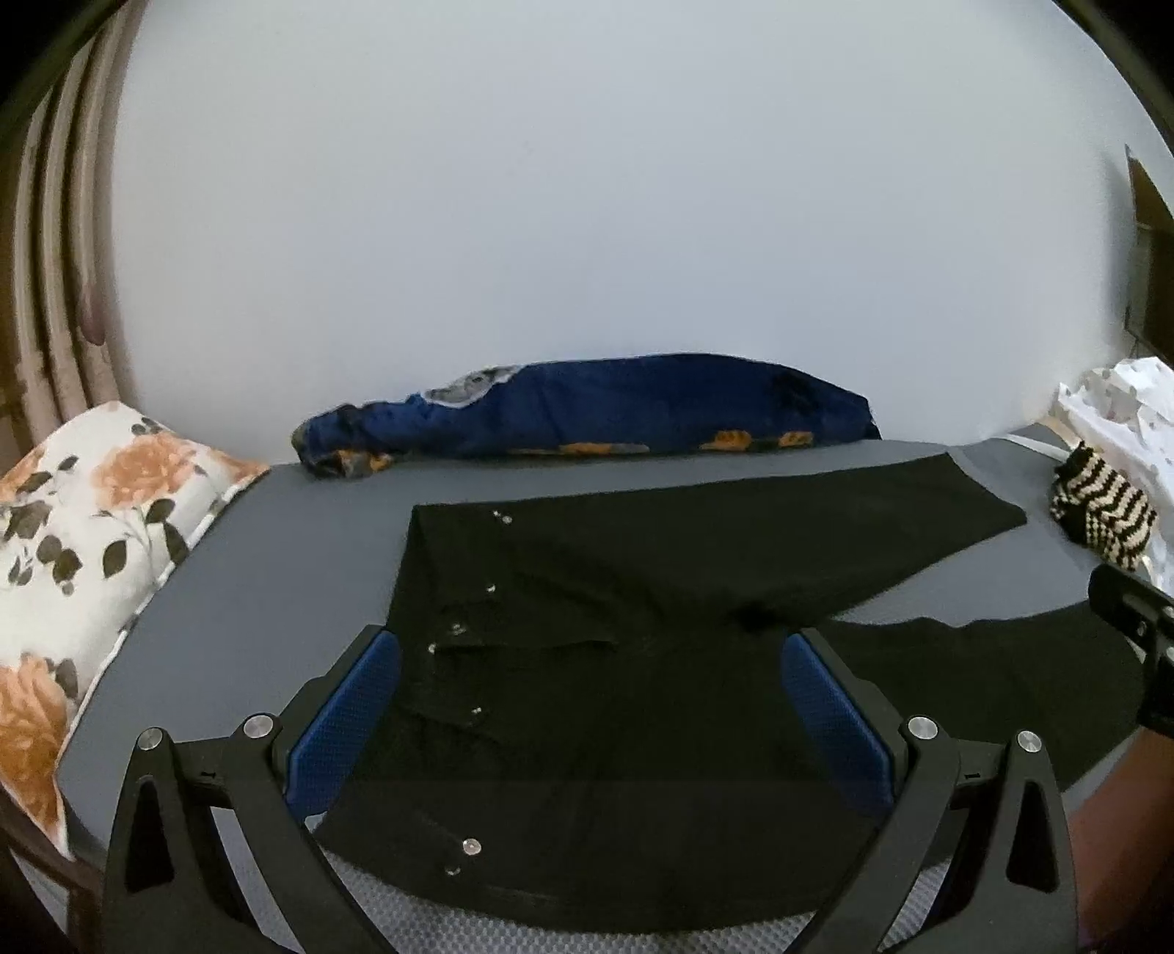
**I'm wondering whether the rolled blue blanket is less wide than 0.09 metres.**
Nope

**How far away does the grey bed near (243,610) sit from the point where this was shot? (in m)**
0.349 metres

**Could you figure out which of the black pants and the rolled blue blanket is farther away?**
The rolled blue blanket

